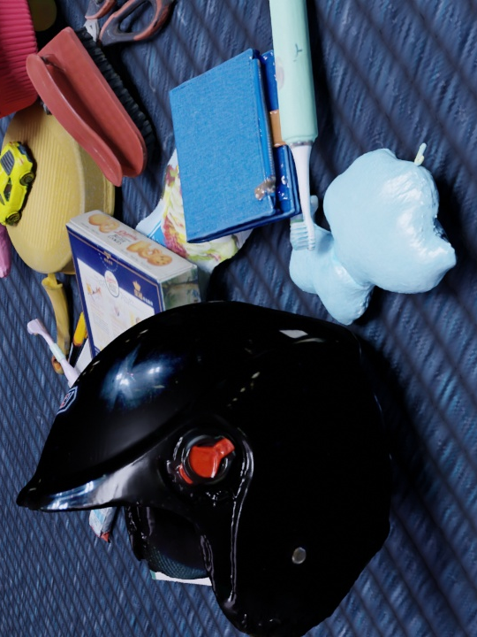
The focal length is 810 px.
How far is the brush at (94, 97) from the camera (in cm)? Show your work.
Edge pixels: (48, 42), (141, 173)
True size across the view ≈ 15.0 cm
Apparent size = √((141 - 48)² + (173 - 42)²) = 161 px
Distance from the camera = focal length × true size / apparent size = 810 × 15.0 / 161 = 75.5 cm
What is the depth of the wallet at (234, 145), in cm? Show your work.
Edge pixels: (218, 64), (250, 229)
True size across the view ≈ 13.2 cm
Apparent size = √((250 - 218)² + (229 - 64)²) = 168 px
Distance from the camera = focal length × true size / apparent size = 810 × 13.2 / 168 = 63.6 cm
